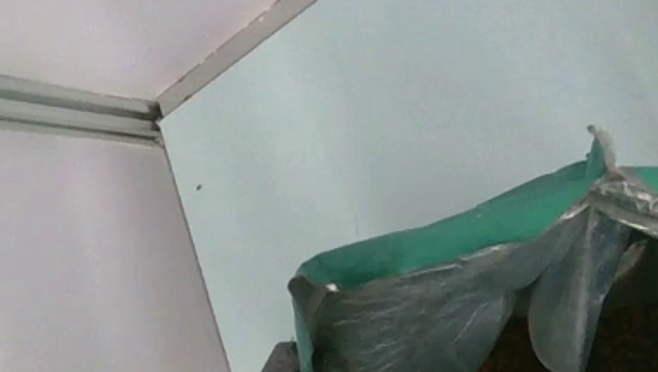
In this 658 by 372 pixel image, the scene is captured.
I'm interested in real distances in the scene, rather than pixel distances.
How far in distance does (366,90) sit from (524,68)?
0.120 meters

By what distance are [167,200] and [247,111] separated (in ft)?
0.404

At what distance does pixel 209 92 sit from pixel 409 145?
20.6 centimetres

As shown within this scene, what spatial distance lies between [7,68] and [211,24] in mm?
162

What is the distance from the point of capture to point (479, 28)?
49.7 cm

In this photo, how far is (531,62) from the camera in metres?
0.473

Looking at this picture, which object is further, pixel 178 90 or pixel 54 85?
pixel 178 90

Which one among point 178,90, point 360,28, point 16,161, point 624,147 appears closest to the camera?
point 624,147

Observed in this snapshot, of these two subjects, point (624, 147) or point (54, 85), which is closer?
point (624, 147)

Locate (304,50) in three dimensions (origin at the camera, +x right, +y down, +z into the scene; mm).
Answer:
(-19, -102, 584)

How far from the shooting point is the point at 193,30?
24.30 inches

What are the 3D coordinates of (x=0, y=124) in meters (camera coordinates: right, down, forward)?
(-0.264, -0.048, 0.600)

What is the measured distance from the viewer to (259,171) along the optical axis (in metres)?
0.606

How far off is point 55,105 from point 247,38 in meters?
0.172

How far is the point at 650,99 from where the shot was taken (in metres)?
0.429

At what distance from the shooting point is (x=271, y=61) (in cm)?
60.5

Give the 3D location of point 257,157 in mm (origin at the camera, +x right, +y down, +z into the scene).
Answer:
(-58, -22, 608)

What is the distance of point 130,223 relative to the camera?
658 mm

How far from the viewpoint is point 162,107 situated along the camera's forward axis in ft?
2.255

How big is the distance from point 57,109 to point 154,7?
0.132 m

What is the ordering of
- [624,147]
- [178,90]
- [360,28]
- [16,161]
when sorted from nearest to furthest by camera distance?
[624,147] < [360,28] < [16,161] < [178,90]

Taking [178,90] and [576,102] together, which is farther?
[178,90]

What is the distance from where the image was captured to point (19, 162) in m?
0.599
